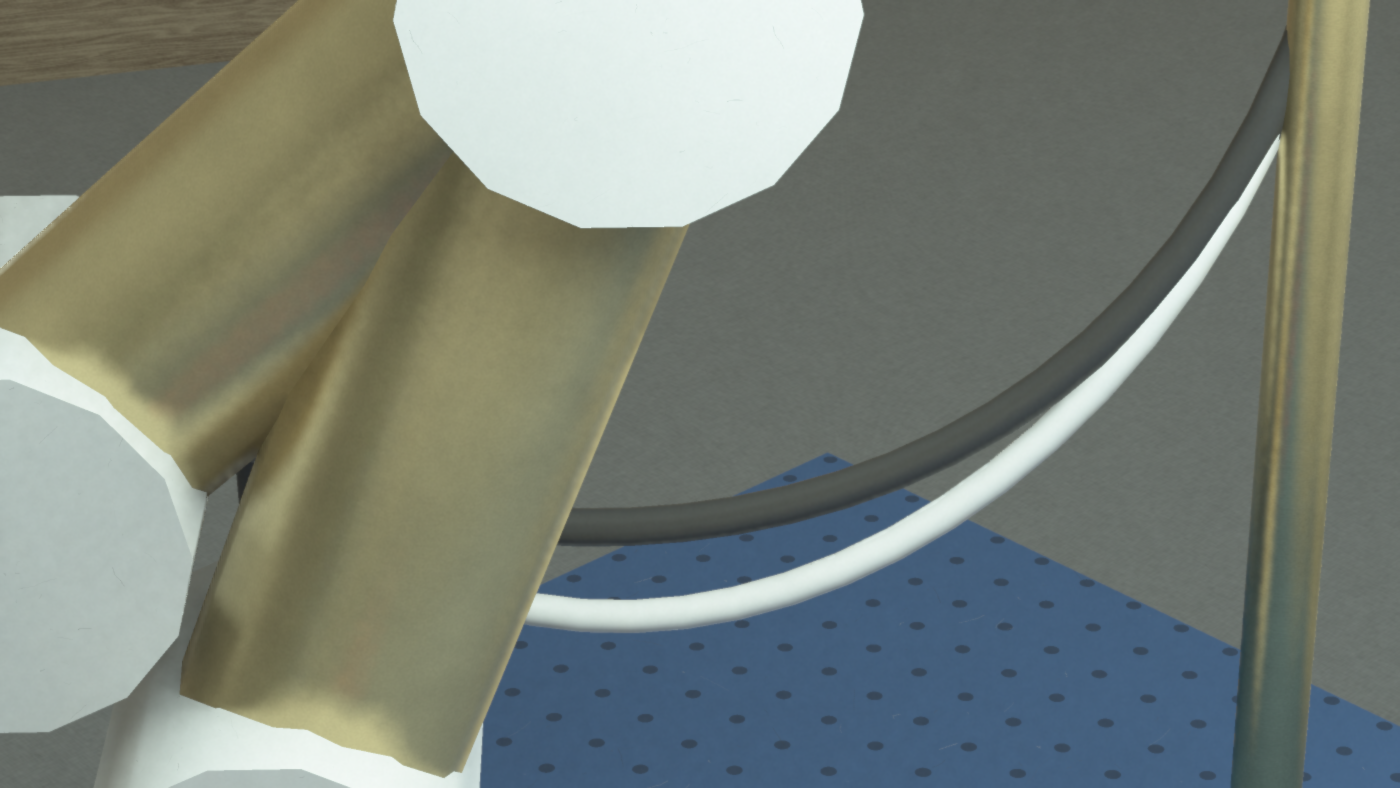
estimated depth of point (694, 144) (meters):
0.76
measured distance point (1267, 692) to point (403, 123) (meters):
0.39
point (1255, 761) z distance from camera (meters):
1.05
